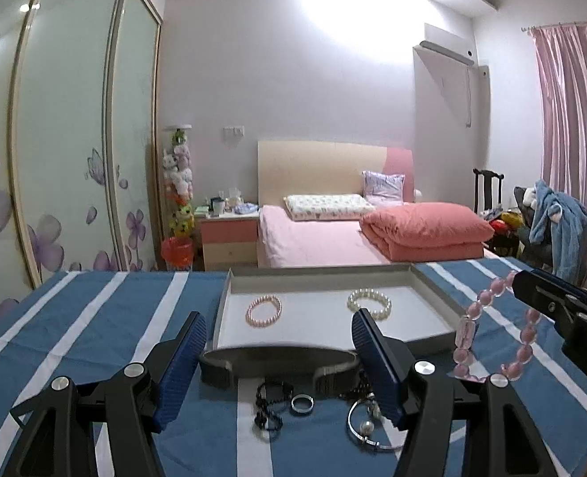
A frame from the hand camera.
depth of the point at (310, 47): 201 cm
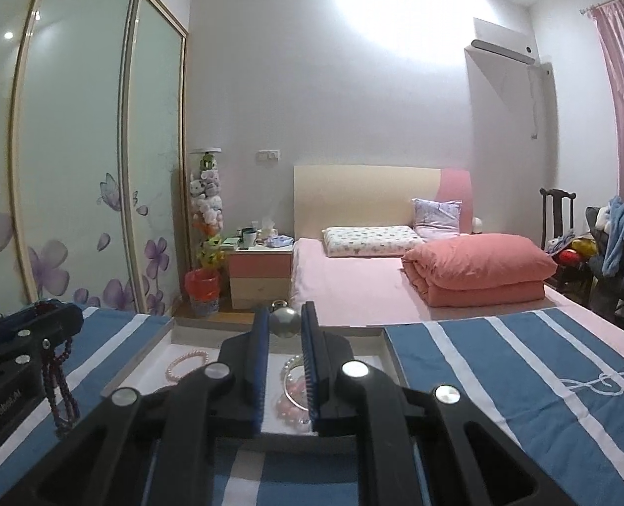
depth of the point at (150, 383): 32 cm
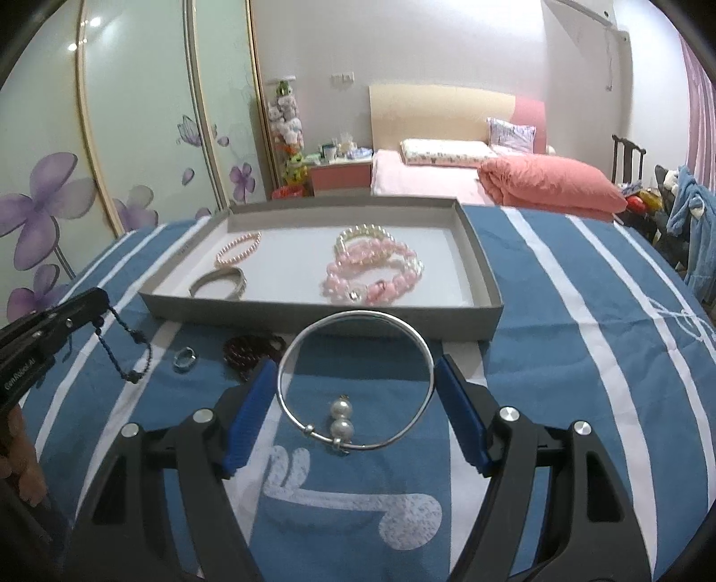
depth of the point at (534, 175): 90 cm
